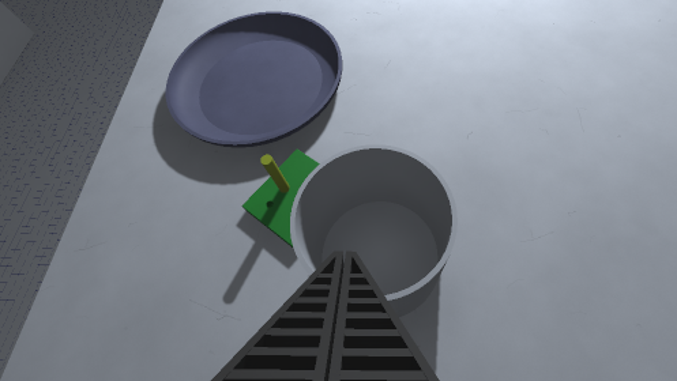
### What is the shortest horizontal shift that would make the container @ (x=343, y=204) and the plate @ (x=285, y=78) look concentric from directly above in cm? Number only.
21

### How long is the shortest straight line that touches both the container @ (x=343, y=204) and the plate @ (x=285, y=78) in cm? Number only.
8

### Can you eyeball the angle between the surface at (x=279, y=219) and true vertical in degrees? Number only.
90

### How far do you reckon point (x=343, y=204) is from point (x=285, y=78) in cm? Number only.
16

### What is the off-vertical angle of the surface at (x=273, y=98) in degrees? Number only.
90

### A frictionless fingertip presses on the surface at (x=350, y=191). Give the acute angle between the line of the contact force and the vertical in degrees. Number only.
90

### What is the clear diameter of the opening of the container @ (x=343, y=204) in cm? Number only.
9

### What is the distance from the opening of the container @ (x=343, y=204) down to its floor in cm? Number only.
8

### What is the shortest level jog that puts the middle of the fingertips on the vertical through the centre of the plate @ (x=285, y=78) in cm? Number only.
23

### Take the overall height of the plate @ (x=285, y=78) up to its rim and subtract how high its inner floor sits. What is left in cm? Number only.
2

